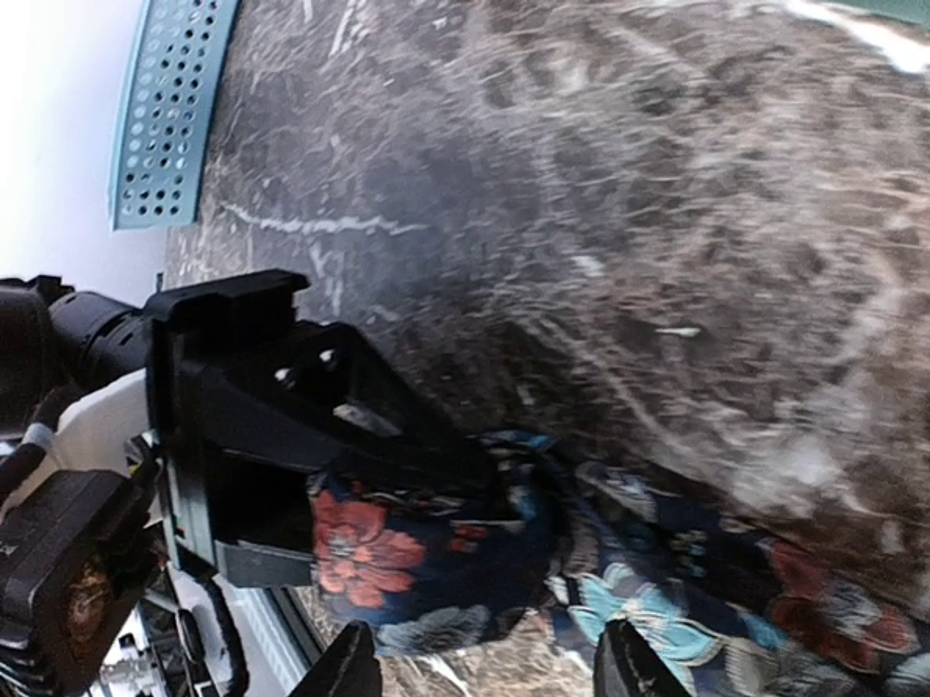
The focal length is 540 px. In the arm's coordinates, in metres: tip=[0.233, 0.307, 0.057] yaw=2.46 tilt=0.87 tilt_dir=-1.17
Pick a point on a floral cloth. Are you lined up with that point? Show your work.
Floral cloth: pixel (797, 660)
Where the gripper would land if lowered straight down: (598, 587)
Gap right in the image: about 0.049 m
Gap up in the image: about -0.007 m
Image right, in the arm's axes = (cos(yaw), sin(yaw)) = (cos(2.46), sin(2.46)) = (-0.777, 0.630)
Image up, in the arm's axes = (-sin(yaw), cos(yaw)) = (-0.630, -0.777)
Move = gap right * image right + gap up * image up = 0.049 * (-0.777, 0.630) + (-0.007) * (-0.630, -0.777) = (-0.034, 0.036) m
Goal = tip + move = (0.233, 0.307) + (-0.034, 0.036) = (0.199, 0.343) m
Distance to move = sqrt((-0.034)^2 + 0.036^2) = 0.050 m
Lined up (within 0.02 m)? 0.050 >= 0.02, so no
